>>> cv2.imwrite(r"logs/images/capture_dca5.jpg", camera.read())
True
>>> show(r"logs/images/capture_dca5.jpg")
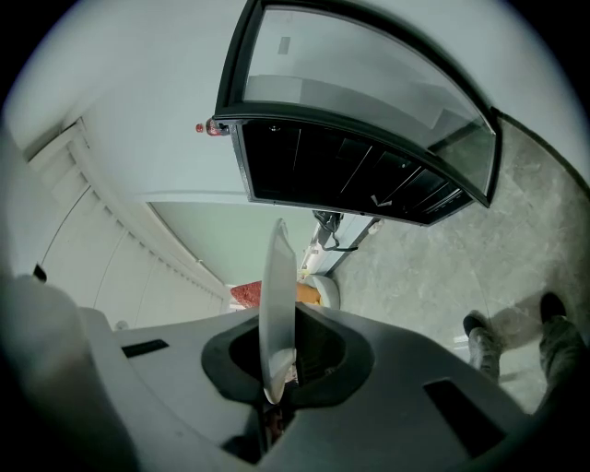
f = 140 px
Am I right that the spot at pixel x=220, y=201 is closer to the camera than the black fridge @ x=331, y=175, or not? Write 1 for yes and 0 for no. 0
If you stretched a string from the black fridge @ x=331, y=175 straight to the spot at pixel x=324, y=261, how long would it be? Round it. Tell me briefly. Roughly 1.5 m.
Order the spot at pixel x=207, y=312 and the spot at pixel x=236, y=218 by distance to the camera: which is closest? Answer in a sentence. The spot at pixel x=236, y=218 is closest.
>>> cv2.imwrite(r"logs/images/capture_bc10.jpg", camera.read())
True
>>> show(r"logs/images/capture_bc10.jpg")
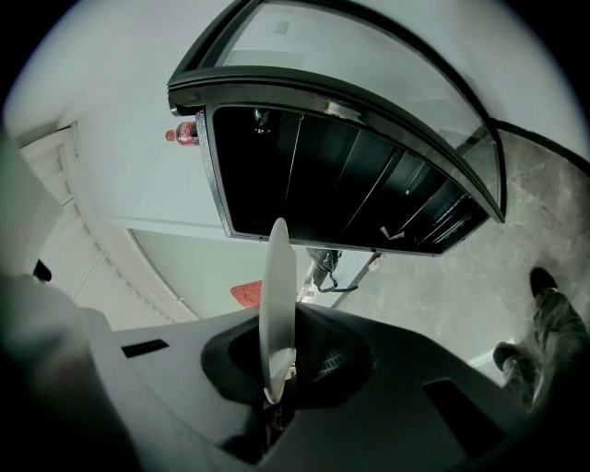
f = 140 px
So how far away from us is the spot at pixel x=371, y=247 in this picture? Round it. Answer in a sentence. I'd say 0.5 m.
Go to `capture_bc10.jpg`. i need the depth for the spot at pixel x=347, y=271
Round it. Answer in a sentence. The depth is 1.2 m.
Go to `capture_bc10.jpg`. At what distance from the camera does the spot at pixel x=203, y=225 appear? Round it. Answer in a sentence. It's 0.8 m away.
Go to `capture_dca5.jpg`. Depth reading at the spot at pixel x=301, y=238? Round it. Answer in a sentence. It's 1.7 m away.
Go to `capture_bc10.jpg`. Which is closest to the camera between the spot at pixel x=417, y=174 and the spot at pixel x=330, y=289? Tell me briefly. Looks like the spot at pixel x=417, y=174.
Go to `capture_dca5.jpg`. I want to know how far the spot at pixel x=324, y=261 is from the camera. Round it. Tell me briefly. Roughly 1.9 m.
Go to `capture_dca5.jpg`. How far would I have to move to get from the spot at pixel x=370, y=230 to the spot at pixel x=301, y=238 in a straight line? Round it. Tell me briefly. Around 0.8 m, point to point.
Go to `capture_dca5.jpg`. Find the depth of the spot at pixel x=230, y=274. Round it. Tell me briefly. Somewhere near 3.1 m.
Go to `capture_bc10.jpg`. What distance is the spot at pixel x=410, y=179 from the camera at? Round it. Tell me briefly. Estimated at 0.5 m.
